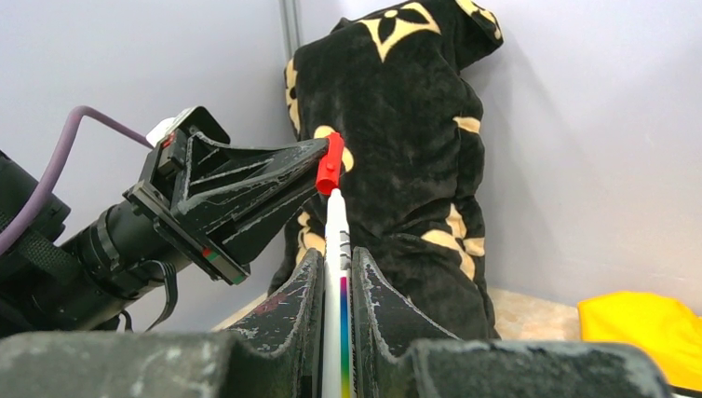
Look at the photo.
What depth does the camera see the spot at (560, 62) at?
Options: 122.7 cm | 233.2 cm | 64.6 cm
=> 64.6 cm
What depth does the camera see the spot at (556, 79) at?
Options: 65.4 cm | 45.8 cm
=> 65.4 cm
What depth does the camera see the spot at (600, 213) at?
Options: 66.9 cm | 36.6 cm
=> 66.9 cm
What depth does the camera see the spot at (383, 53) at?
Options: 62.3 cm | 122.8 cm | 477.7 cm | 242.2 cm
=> 62.3 cm
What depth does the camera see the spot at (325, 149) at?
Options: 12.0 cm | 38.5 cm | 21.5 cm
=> 21.5 cm
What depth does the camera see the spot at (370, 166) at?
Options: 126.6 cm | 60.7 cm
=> 60.7 cm
